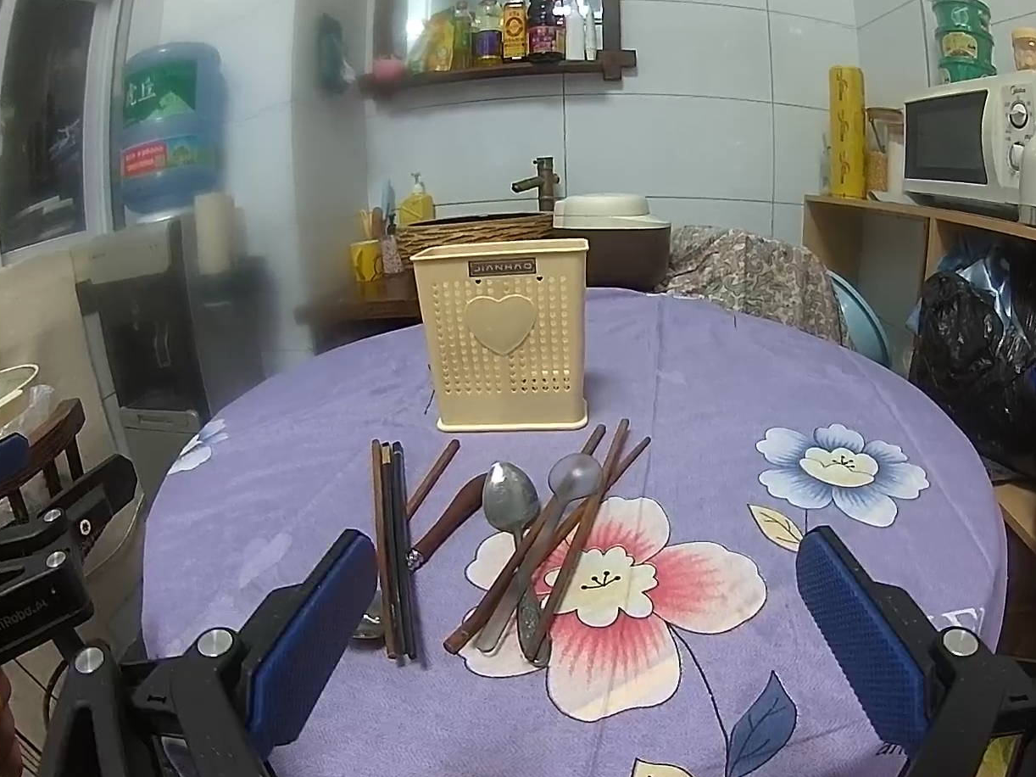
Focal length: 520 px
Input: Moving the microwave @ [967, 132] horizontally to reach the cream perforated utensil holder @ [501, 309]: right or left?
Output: Left
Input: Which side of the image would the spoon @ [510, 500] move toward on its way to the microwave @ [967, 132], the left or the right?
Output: Right
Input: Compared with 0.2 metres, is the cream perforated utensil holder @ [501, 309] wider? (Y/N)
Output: N
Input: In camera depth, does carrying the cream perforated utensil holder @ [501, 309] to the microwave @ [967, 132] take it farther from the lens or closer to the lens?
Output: Farther
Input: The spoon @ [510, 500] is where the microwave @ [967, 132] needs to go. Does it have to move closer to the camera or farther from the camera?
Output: Closer
